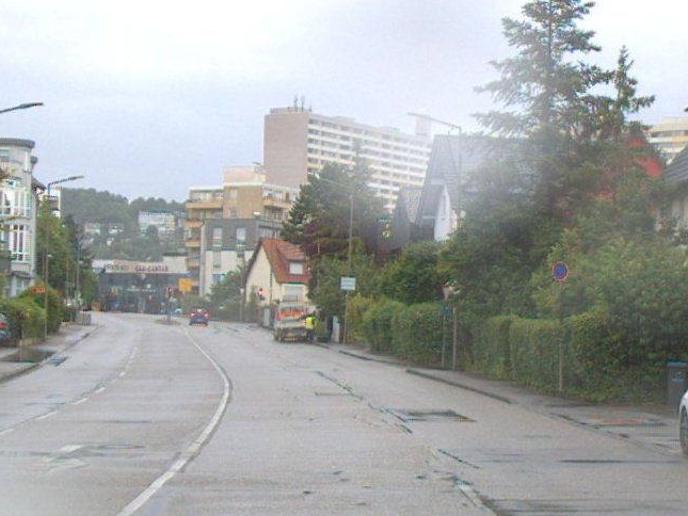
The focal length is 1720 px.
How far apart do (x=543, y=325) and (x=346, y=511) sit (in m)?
27.7

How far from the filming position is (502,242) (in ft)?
183

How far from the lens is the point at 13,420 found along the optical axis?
96.9ft

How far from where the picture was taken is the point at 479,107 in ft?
190

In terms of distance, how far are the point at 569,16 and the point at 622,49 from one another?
3855 mm

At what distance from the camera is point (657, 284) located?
38080mm

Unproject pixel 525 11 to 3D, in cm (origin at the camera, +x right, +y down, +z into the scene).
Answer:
(607, -789, 5798)

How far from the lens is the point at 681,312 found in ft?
124

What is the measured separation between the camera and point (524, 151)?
59.7 meters

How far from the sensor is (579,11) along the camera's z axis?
58.3m

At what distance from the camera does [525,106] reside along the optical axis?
58289 millimetres

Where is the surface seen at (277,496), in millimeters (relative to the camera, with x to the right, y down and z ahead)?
(-643, 2203, 16609)

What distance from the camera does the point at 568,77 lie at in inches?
2230

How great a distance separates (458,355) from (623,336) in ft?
73.0

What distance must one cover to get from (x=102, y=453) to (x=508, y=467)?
5428 millimetres

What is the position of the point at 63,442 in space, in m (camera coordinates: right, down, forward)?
(-3.95, 2.49, 24.30)

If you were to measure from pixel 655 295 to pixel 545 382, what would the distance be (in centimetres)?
662

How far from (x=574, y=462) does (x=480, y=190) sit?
36604mm
